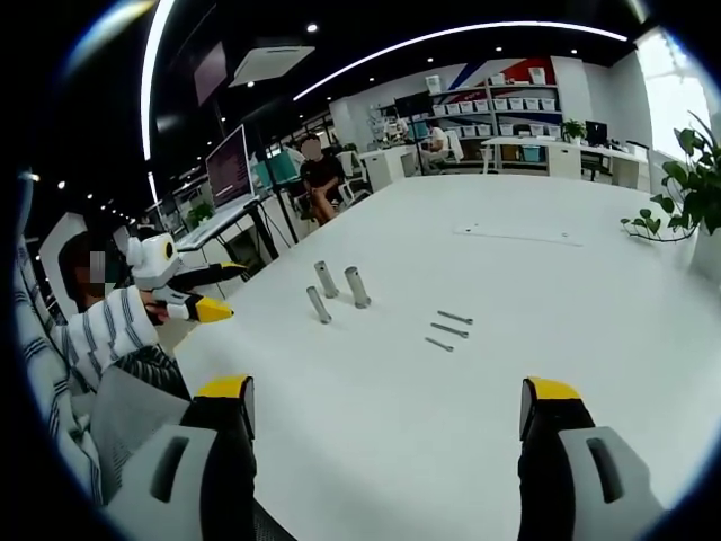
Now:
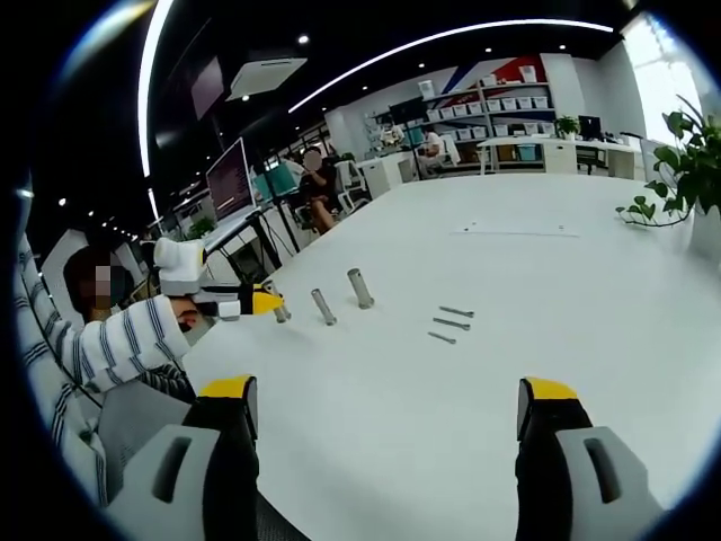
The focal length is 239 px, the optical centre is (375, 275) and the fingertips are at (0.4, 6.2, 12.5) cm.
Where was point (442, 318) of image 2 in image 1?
[440, 324]
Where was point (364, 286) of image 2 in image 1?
[361, 285]
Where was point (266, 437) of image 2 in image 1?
[262, 437]
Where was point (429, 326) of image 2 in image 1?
[427, 331]
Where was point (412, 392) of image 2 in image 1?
[407, 399]
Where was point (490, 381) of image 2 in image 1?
[487, 391]
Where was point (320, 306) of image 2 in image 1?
[315, 303]
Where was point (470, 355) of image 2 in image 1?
[468, 361]
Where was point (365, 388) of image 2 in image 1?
[360, 392]
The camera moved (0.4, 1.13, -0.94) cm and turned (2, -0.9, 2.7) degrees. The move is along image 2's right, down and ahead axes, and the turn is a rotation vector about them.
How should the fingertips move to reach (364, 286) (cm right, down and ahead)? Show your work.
In image 1: (361, 285)
Lens distortion: small
Without the rotation = (361, 285) rotated by (-2, 0.9, -2.7) degrees = (365, 294)
Parallax in y = 294 - 286 = 8 px, too small to triangulate
Estimated depth ≈ 36.6 cm
Right of the camera = (x - centre x) × depth / focal length = (364 - 375) × 36.6 / 239 = -1.7 cm
Down from the camera = (y - centre y) × depth / focal length = (286 - 275) × 36.6 / 239 = 1.7 cm
From the fingertips = (right, down, depth) - fingertips = (-1.7, 1.7, 36.6) - (0.4, 6.2, 12.5) = (-2.1, -4.5, 24.1) cm
Would the fingertips close on that exact spot? no
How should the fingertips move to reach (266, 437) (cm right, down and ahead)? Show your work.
In image 1: (262, 437)
Lens distortion: too large to triangulate
Estimated depth ≈ 21.4 cm
Right of the camera ≈ -13.0 cm
Down from the camera ≈ 19.3 cm
From the fingertips = (right, down, depth) - fingertips = (-13.0, 19.3, 21.4) - (0.4, 6.2, 12.5) = (-13.4, 13.1, 8.9) cm
Would the fingertips close on that exact spot? no
